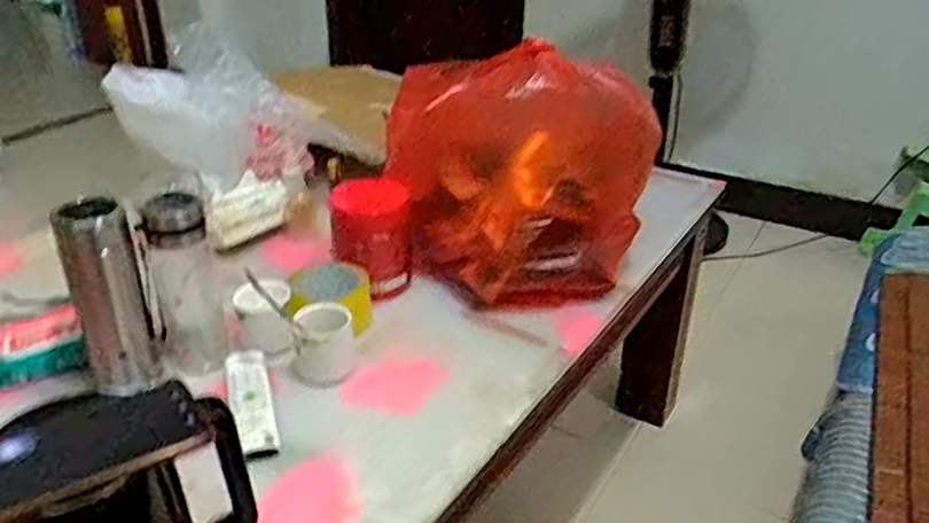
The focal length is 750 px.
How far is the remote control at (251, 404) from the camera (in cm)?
79.8
